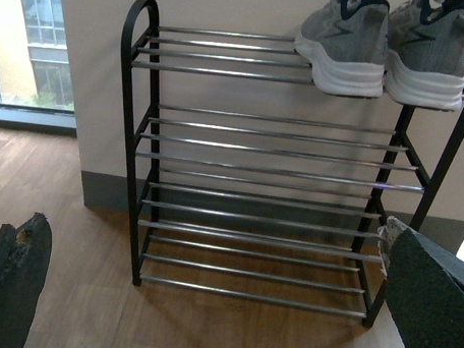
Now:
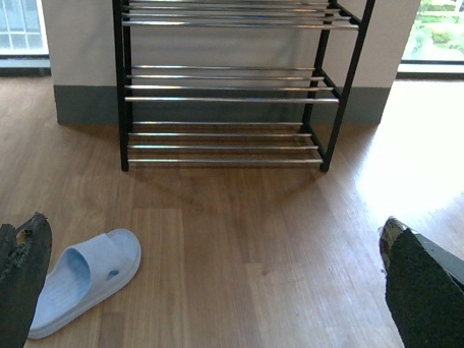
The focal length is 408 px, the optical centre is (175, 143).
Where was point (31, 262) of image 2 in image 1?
on the gripper
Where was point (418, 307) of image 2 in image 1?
on the gripper
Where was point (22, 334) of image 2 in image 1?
on the gripper
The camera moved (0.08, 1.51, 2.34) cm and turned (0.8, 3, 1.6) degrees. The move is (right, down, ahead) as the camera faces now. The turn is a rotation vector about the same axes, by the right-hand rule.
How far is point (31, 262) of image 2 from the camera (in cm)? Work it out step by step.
Same point in image 1: it moves with the camera, so can't triangulate
Estimated depth ≈ 8.6 cm
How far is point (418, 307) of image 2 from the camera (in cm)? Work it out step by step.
Same point in image 1: it moves with the camera, so can't triangulate
Estimated depth ≈ 8.3 cm
